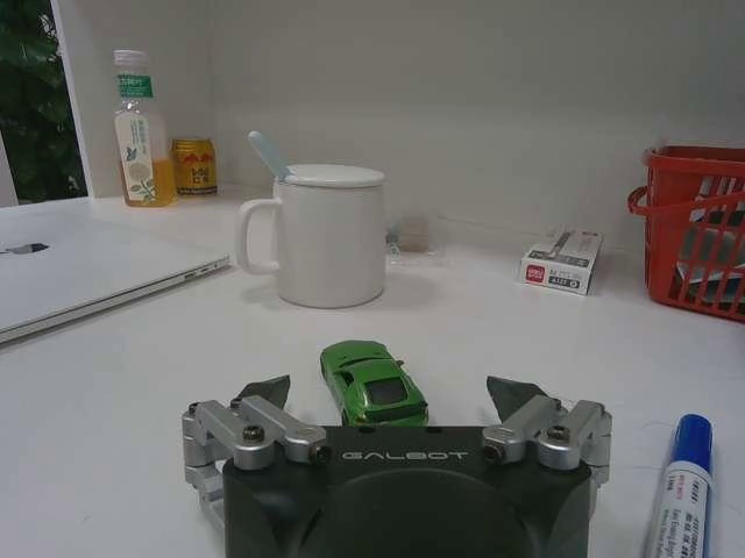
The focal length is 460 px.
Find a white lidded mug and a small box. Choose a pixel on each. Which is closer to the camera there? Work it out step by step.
White lidded mug: pixel (320, 238), depth ≈ 32.5 cm
Small box: pixel (561, 259), depth ≈ 39.8 cm
Compare the depths: 32.5 < 39.8
Closer to the camera: white lidded mug
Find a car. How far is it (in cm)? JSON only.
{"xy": [373, 377], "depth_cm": 20.9}
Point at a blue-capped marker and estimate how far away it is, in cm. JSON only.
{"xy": [681, 489], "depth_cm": 16.6}
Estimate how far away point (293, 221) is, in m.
0.325
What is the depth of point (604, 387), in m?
0.255
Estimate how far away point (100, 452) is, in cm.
19.7
